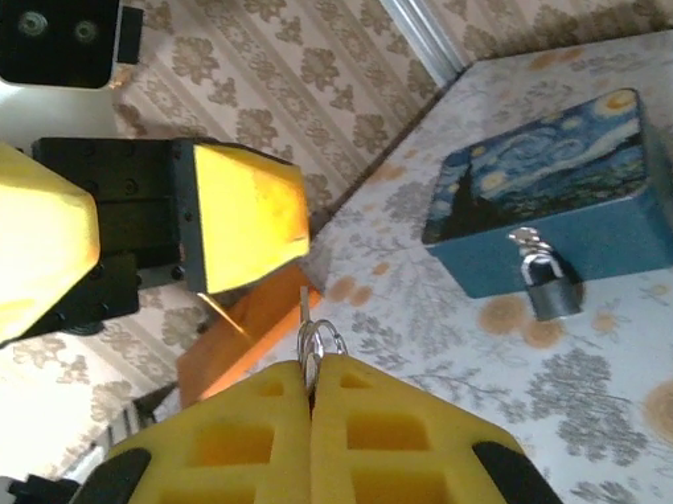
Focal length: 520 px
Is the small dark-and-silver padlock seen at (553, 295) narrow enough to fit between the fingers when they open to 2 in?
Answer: Yes
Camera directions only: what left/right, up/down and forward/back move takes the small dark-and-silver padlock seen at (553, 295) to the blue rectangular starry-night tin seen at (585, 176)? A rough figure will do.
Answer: Right 1 in, then up 3 in, then back 0 in
